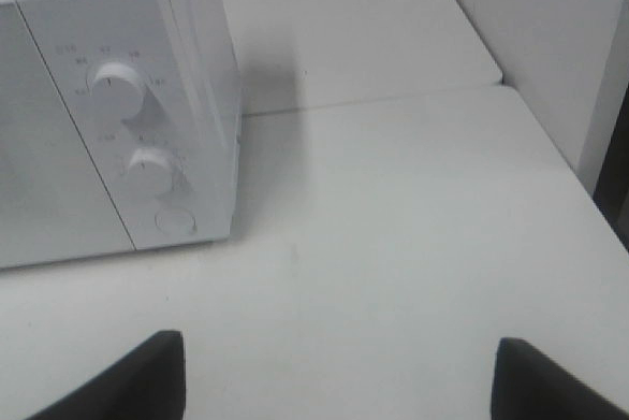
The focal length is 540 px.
Would it be wrong to say the white dial seen at (154, 168) is in the right half of the picture?
A: no
B: yes
Answer: B
From which side should air be blown at the white dial seen at (154, 168) to move it away from the photo's middle, left or right?
A: right
B: left
Answer: A
Suppose the image is rotated 180 degrees. Which of the white dial seen at (154, 168) or the round button seen at (118, 87) would end up nearer the top edge?
A: the round button
B: the white dial
Answer: B
